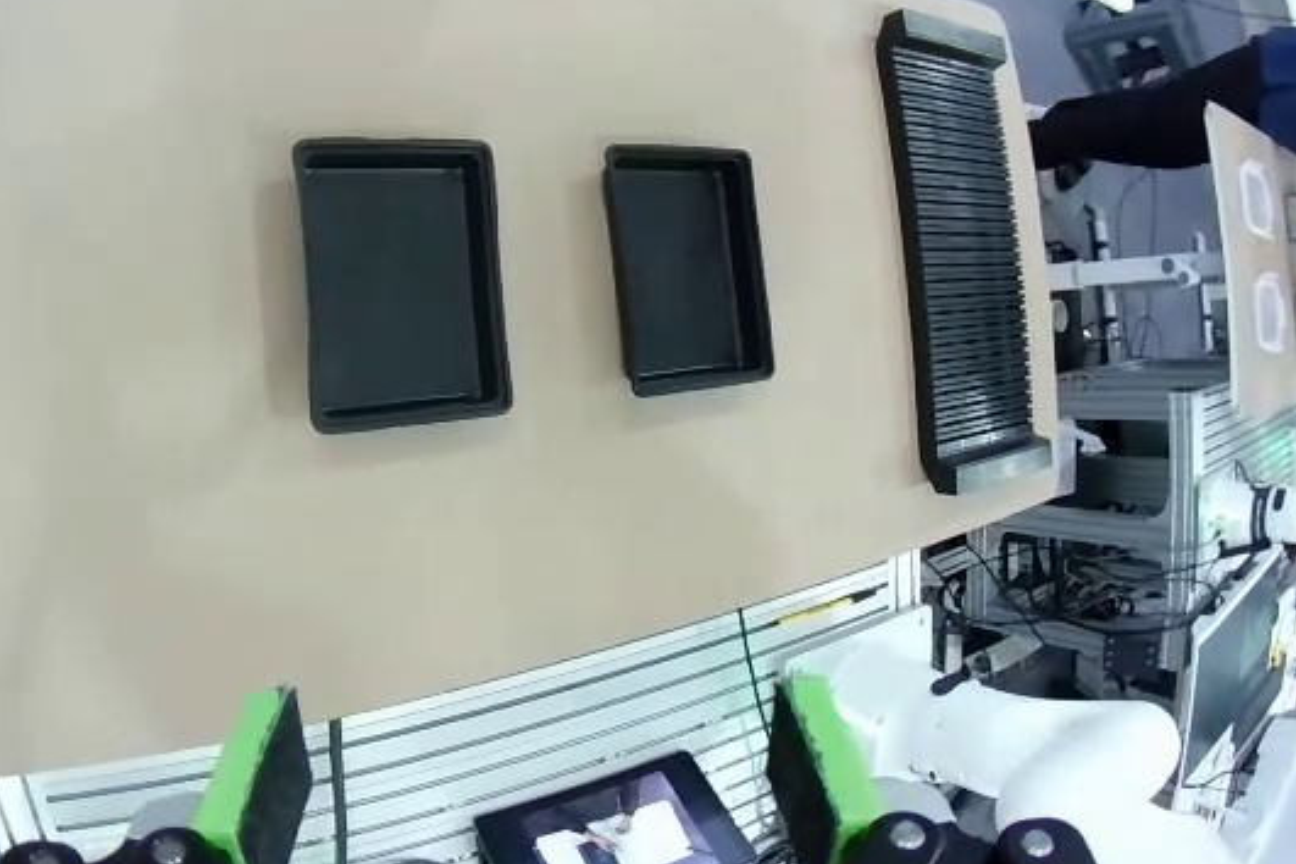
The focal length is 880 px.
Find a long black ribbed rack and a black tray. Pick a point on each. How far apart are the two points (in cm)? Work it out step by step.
Long black ribbed rack: at (979, 442), depth ≈ 83.5 cm
Black tray: at (394, 211), depth ≈ 58.6 cm
Difference across the image ≈ 58.2 cm
Depth difference = 83.5 − 58.6 = 24.9 cm
Total distance = √(difference across the image² + depth difference²) = √(58.2² + 24.9²) = 63.3 cm
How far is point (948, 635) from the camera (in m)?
2.110
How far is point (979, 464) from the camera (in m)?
0.799
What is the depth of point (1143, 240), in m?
2.559
